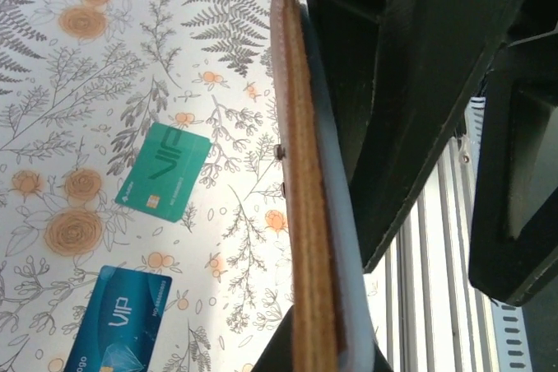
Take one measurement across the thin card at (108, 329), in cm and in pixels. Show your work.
Physical size ≈ 5.4 cm
Endpoints: (81, 322), (154, 342)
Apparent size = sqrt((154 - 81)^2 + (342 - 322)^2) = 76 px
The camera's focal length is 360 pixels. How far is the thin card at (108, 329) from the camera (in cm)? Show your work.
Distance = focal length * physical size / apparent size = 360 * 5.4 / 76 = 25.6 cm
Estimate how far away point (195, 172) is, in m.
0.326
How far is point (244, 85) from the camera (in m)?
0.377
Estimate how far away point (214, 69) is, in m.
0.373
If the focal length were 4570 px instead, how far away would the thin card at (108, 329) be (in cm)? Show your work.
Distance = focal length * physical size / apparent size = 4570 * 5.4 / 76 = 324.7 cm
